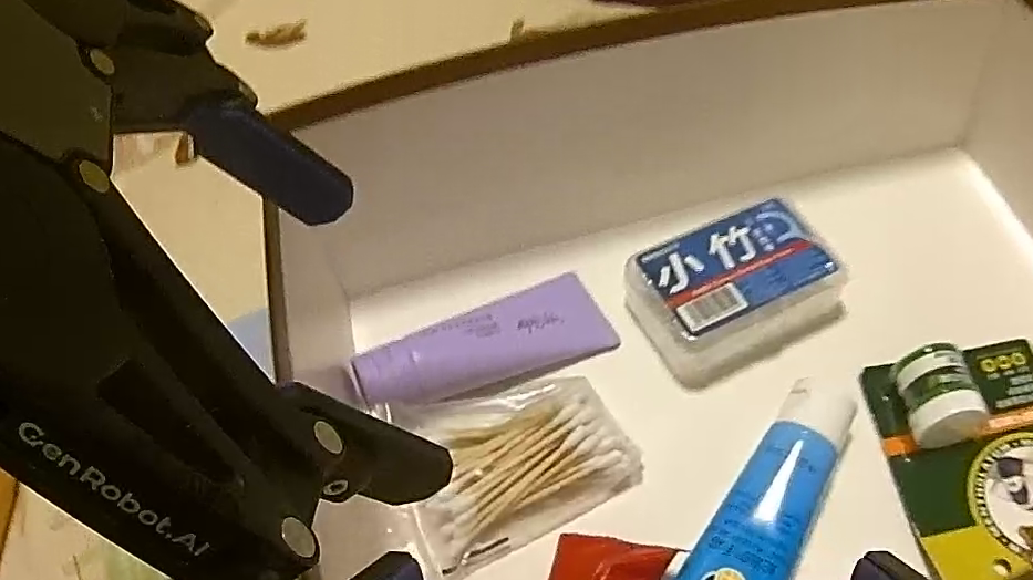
Is there a blue floss case in this image? Yep.
what is distance of the purple tube to the camera Approx. 0.344 metres.
Is the cotton swab bag more than 0.1 metres in width? Nope.
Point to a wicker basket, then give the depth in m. Not visible.
Where in the image can you see a blue tube? (747,541)
